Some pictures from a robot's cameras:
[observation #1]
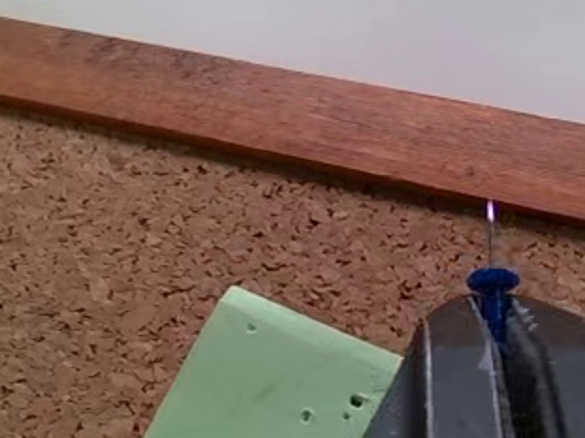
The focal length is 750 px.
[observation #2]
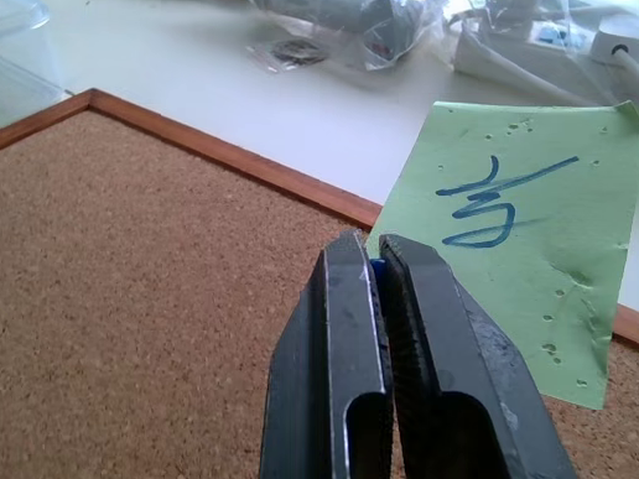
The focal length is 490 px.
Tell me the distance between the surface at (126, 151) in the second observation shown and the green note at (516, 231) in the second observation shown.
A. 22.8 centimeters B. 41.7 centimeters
A.
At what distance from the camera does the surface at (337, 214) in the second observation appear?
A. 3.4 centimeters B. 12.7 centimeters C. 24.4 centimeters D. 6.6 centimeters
C.
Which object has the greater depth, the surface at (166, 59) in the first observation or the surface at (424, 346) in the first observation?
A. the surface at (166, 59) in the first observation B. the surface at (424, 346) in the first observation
A.
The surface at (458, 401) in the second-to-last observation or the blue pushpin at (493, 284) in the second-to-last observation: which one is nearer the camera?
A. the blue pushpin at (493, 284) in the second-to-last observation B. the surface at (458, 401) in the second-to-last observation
B.
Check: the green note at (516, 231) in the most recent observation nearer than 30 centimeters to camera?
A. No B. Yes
B.
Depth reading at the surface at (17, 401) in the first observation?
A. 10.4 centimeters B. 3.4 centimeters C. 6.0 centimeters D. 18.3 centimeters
A.
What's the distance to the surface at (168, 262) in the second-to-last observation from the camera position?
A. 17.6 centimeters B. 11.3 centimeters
B.
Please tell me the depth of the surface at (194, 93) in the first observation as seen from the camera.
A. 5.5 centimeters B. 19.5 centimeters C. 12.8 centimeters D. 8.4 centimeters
C.
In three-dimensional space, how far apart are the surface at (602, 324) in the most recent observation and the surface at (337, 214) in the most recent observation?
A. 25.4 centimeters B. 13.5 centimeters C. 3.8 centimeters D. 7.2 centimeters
B.
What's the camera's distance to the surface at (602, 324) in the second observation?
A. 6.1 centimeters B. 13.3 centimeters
B.
